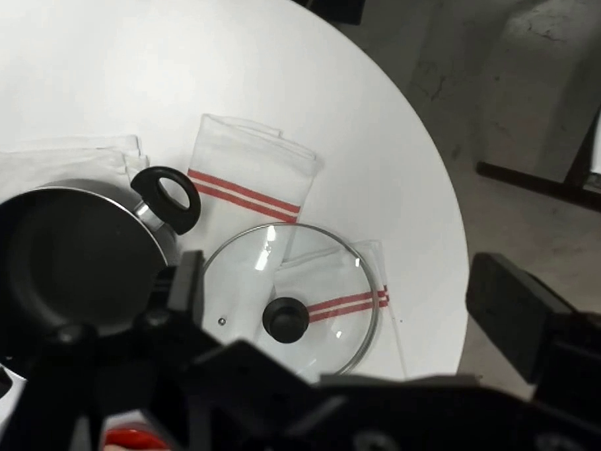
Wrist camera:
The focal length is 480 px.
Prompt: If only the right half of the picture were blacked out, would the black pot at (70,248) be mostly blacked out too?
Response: no

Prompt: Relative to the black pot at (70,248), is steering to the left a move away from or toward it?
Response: toward

